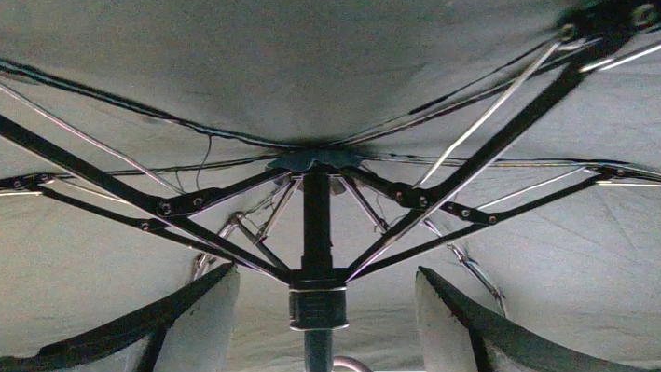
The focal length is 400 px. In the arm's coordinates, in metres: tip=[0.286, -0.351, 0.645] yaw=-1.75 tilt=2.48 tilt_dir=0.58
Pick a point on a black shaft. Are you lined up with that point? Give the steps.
Black shaft: at (316, 262)
Spot straight below the gripper: (325, 277)
Error right in the image ≈ -0.005 m
Error up in the image ≈ -0.003 m
Image right, in the arm's axes = (cos(yaw), sin(yaw)) = (cos(-1.75), sin(-1.75)) = (-0.178, -0.984)
Image up, in the arm's axes = (-sin(yaw), cos(yaw)) = (0.984, -0.178)
Move = error right × image right + error up × image up = -0.005 × (-0.178, -0.984) + (-0.003) × (0.984, -0.178) = (-0.002, 0.005) m
New position = tip + move = (0.286, -0.351) + (-0.002, 0.005) = (0.284, -0.346) m
Length of the move = √((-0.002)² + 0.005²) = 0.005 m
Lined up (within 0.02 m)? 0.005 < 0.02, so yes
